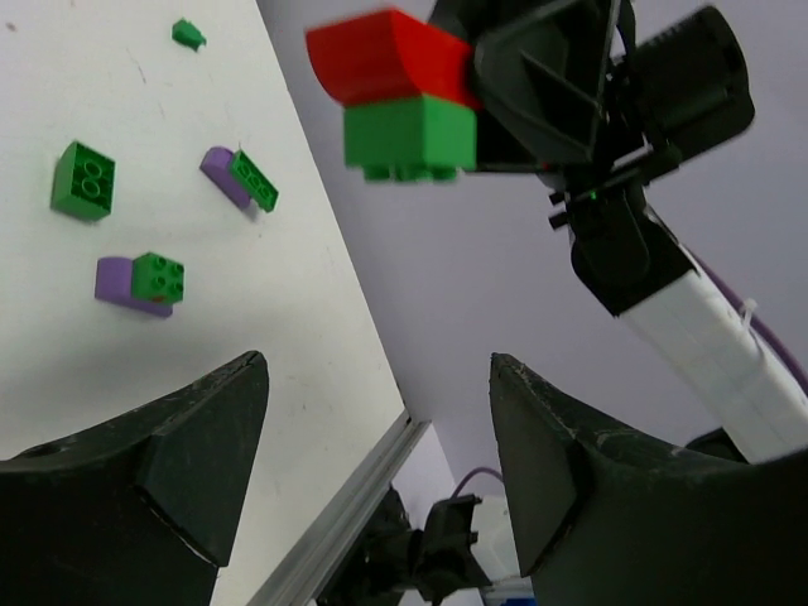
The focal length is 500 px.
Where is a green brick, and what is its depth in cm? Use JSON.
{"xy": [85, 173], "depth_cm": 35.9}
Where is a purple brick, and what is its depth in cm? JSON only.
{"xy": [217, 160], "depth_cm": 49.9}
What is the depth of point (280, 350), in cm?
53.6
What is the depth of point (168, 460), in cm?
8.6
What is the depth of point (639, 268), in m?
0.296
